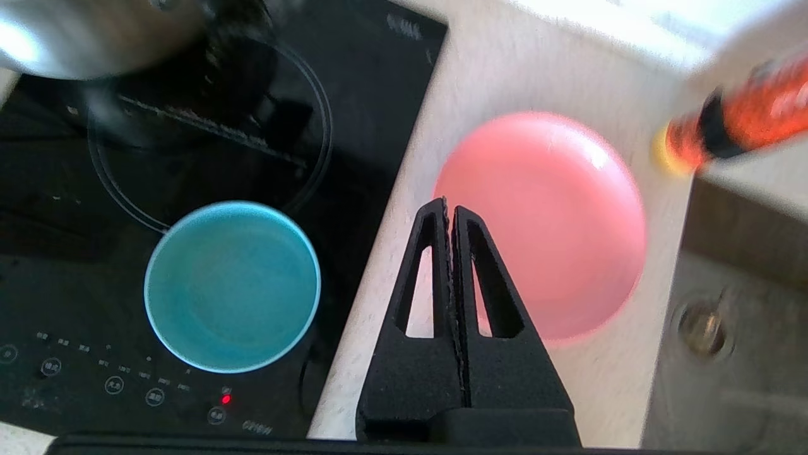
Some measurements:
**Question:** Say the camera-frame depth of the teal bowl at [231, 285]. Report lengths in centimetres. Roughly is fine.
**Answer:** 32 centimetres

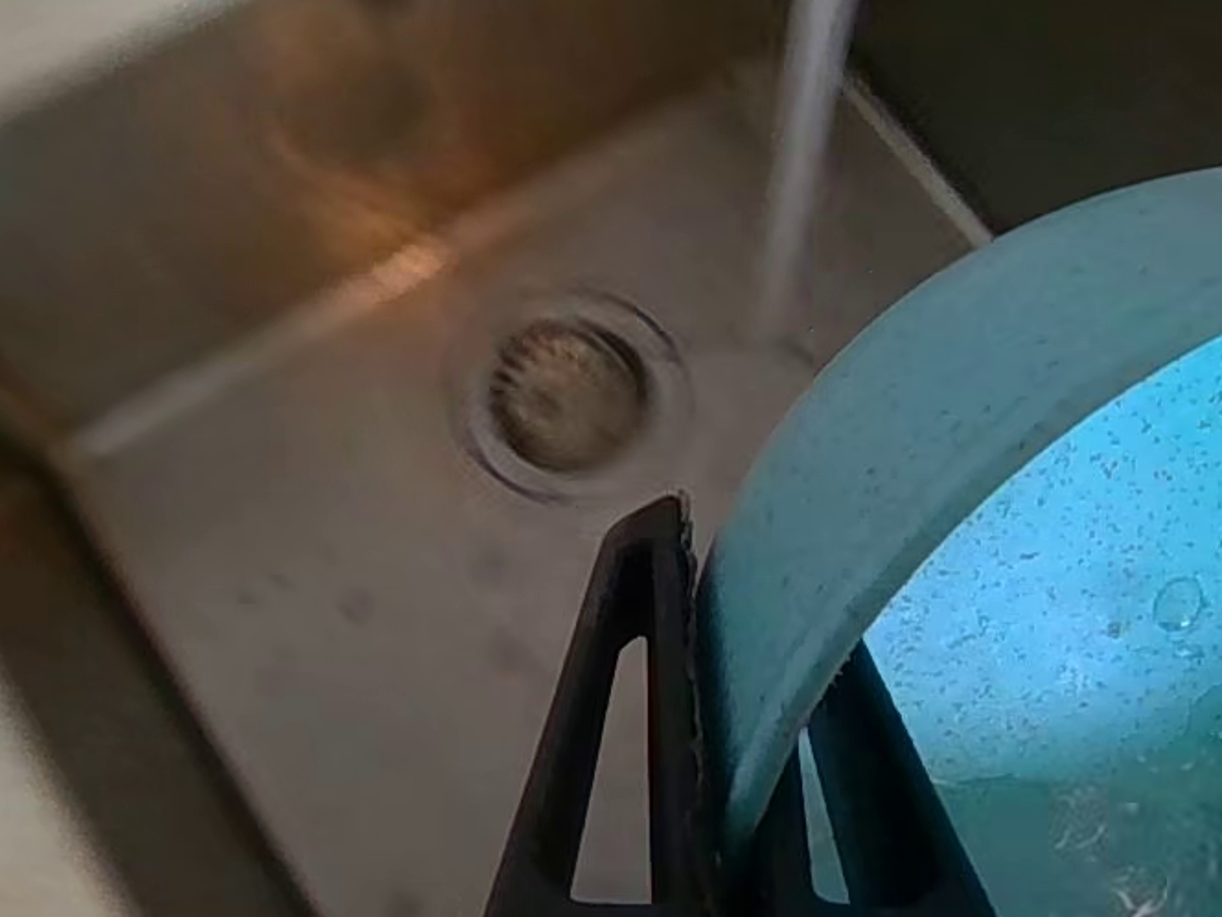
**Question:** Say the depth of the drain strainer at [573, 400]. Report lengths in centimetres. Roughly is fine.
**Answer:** 61 centimetres

